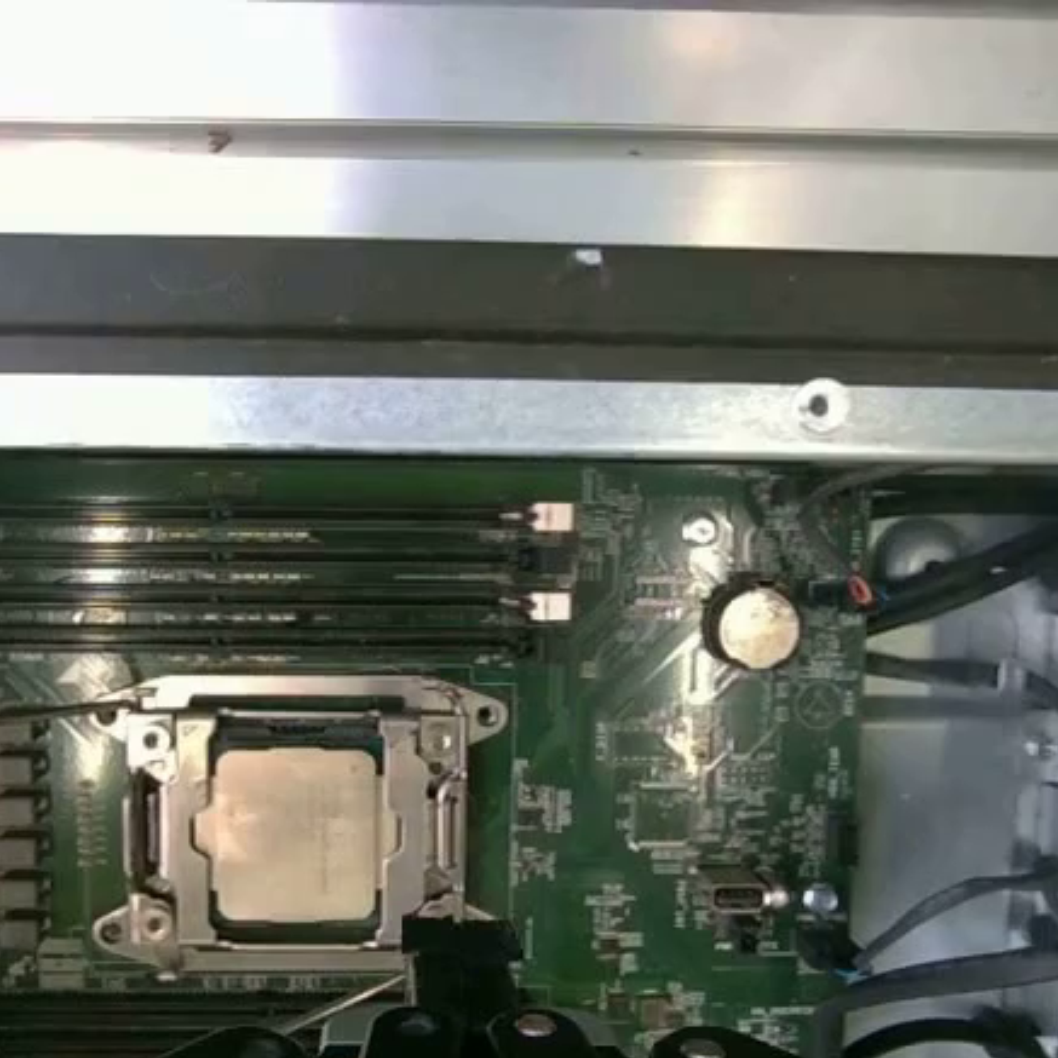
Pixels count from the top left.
Question: Does the cpu stretch wider than 10 cm?
Answer: no

Question: I'd like the distance from the camera to the green motherboard. Tell me briefly.
Answer: Close to 24.6 cm.

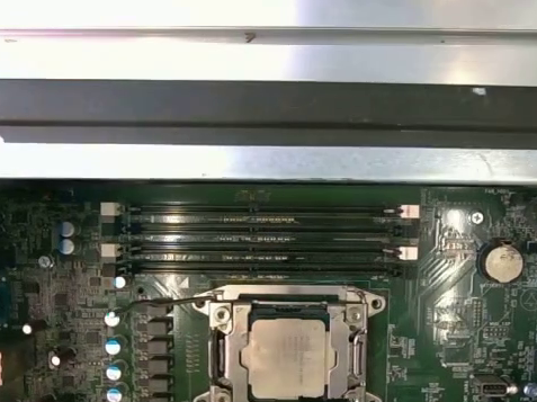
Question: Does the coin battery stretch wider than 1 cm?
Answer: yes

Question: I'd like the distance from the camera to the coin battery. Tell me briefly.
Answer: Close to 23.6 cm.

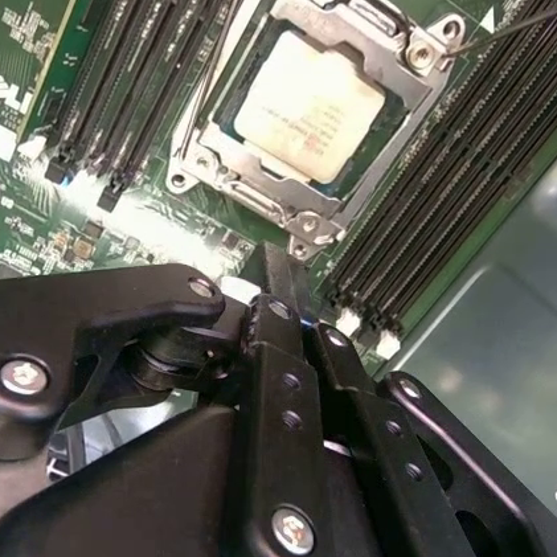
Question: I'd like the distance from the camera to the cpu. Tell me briefly.
Answer: Close to 18.5 cm.

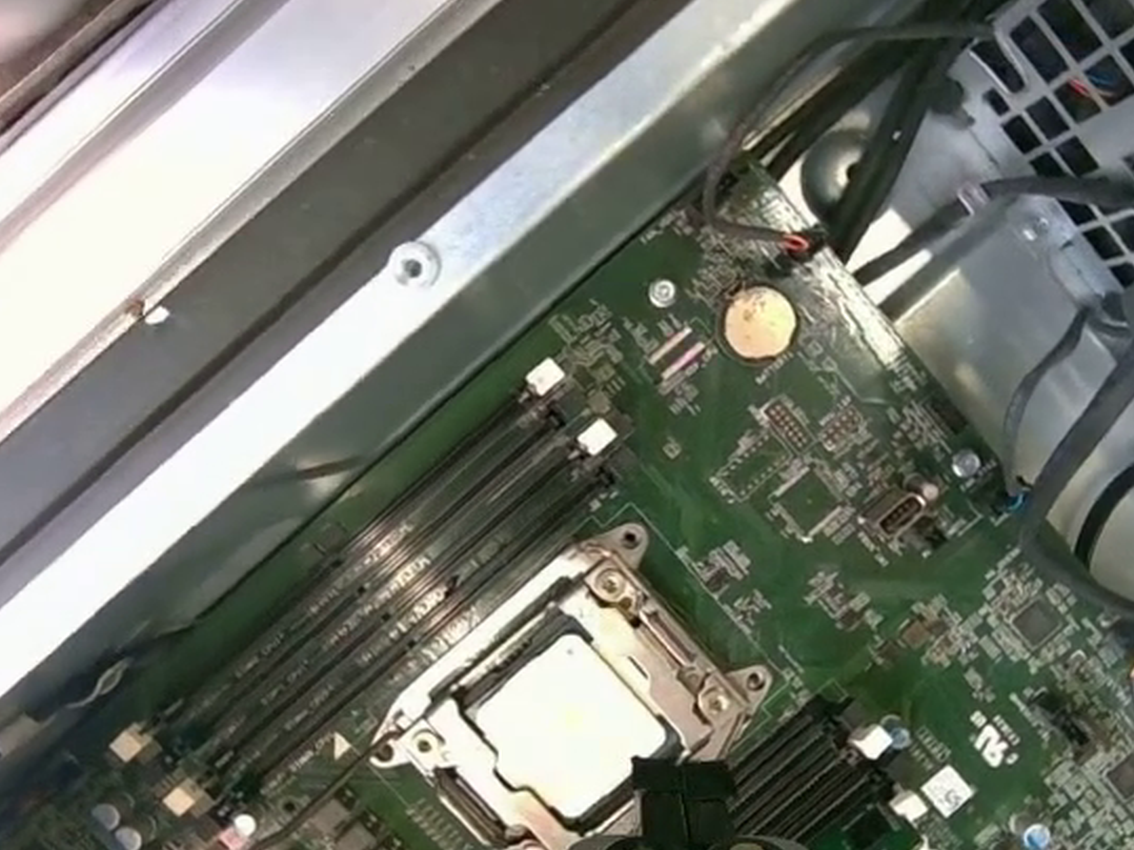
Question: I'd like the distance from the camera to the cpu. Tell me briefly.
Answer: Close to 23.7 cm.

